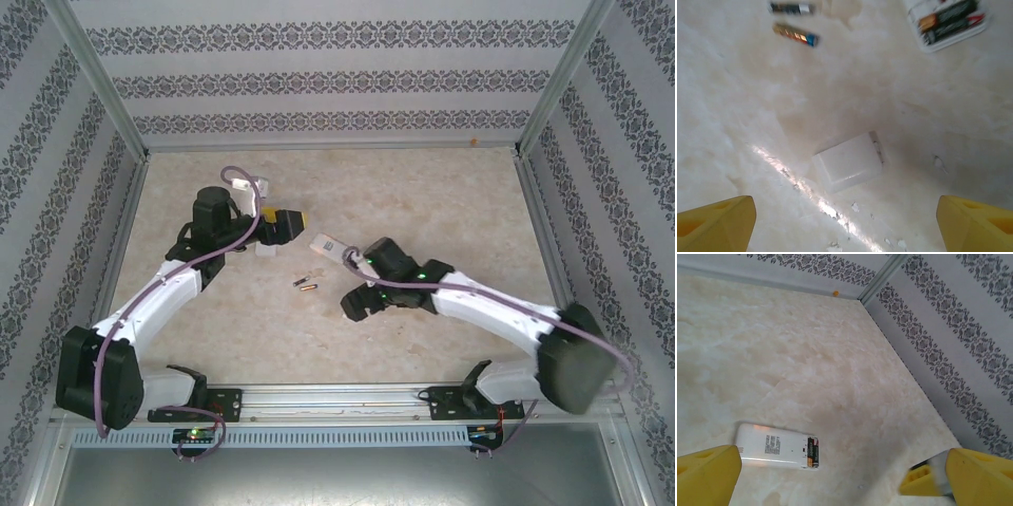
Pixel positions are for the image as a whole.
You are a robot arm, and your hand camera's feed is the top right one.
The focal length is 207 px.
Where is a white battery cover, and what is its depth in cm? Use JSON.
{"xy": [847, 162], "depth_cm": 17.9}
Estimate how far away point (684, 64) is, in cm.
21.6
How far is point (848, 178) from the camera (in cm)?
17.8
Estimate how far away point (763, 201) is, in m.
0.19
